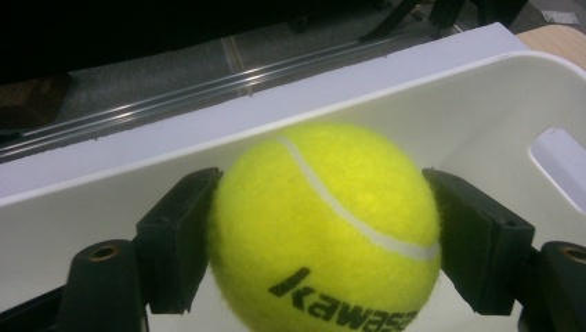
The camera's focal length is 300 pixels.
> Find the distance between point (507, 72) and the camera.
0.133 m
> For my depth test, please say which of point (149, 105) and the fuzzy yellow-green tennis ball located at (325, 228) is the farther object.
point (149, 105)
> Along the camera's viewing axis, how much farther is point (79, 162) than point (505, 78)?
0.082 m
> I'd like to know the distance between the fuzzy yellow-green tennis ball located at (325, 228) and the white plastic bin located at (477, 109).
0.128 m
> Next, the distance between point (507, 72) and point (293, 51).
1.220 m
